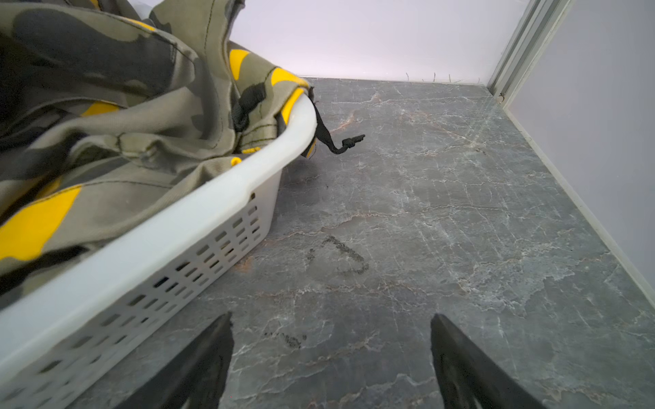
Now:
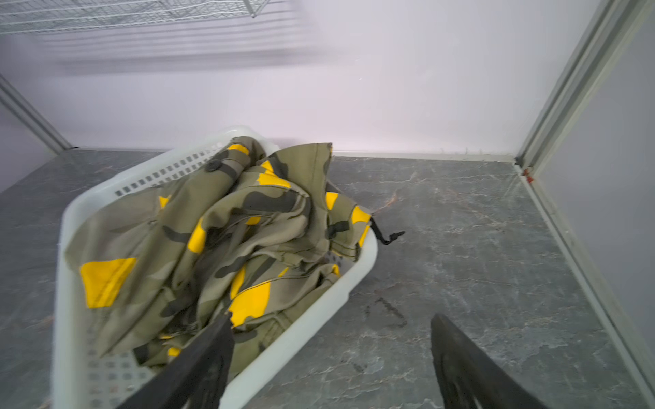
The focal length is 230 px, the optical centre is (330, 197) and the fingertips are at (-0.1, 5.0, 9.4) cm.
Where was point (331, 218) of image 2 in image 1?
[238, 91]
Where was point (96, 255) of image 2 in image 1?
out of view
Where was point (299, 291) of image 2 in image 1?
[151, 205]
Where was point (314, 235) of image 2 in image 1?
[213, 130]
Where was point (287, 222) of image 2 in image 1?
[155, 100]
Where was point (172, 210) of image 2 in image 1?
out of view
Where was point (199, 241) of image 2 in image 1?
out of view
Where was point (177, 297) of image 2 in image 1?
out of view
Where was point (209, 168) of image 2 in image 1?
out of view
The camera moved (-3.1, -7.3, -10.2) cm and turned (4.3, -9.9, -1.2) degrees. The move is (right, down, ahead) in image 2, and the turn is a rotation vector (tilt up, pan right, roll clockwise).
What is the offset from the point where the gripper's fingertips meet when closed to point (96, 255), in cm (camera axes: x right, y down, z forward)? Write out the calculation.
In image 1: out of view, so can't triangulate
Depth by eye ≈ 19.5 cm
Right of the camera ≈ -19.9 cm
Down from the camera ≈ 4.6 cm
From the fingertips = (right, down, depth) − fingertips = (-19.9, 4.6, 19.5) − (-0.1, 5.0, 9.4) = (-19.8, -0.4, 10.1) cm
If I closed now, would that point be between the fingertips? no
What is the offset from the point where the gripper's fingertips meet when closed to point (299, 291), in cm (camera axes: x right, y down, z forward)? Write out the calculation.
In image 1: (151, 205)
Lens distortion: small
Without the rotation = (151, 205) rotated by (-4.3, 9.9, 1.2) degrees = (207, 218)
Shift in x = 207 − 299 = -92 px
Pixels from centre = 207 − 330 = -123 px
Depth = (focal length × move right − pixels from centre × move ahead) ÷ shift = (230 × (-3.1) − (-123) × (-10.2)) ÷ (-92) = (-713 − 1254.6) ÷ (-92) = -1967.6 ÷ (-92) = 21.4 cm
Right of the camera ≈ -2.8 cm
Down from the camera ≈ 8.2 cm
From the fingertips = (right, down, depth) − fingertips = (-2.8, 8.2, 21.4) − (-0.1, 5.0, 9.4) = (-2.7, 3.2, 12.0) cm
If I closed now, would that point be between the fingertips? no
